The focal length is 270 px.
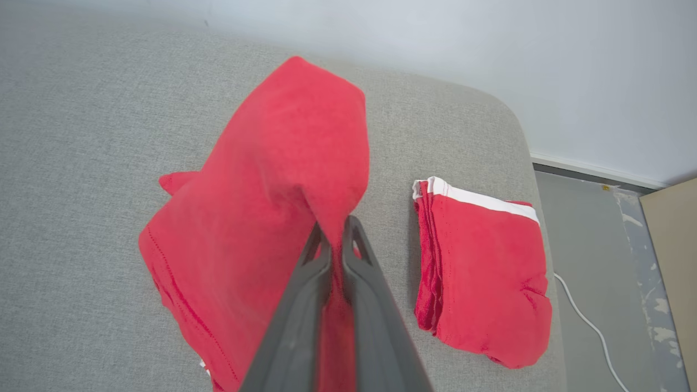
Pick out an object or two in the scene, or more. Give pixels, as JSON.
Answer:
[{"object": "garment", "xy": [257, 190]}]

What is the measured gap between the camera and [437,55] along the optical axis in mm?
497

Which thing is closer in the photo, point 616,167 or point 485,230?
point 485,230

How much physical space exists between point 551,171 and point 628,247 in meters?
0.318

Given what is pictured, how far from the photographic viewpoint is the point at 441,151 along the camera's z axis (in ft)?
1.104

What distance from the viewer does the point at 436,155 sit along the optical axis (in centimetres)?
33.1

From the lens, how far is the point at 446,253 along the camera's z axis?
23.0cm

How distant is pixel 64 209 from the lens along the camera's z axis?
22.4cm

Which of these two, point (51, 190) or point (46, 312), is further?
point (51, 190)

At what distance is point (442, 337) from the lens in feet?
0.705

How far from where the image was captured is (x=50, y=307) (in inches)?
7.82

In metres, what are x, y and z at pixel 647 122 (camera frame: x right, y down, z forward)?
(0.659, -0.162, 0.580)

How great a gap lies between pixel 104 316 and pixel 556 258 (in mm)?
892

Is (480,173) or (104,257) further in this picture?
(480,173)

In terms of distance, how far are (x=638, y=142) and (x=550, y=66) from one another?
0.379 metres

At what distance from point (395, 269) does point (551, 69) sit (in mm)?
501

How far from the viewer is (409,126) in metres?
0.341

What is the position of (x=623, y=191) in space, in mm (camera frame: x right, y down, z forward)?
(870, -17, 832)
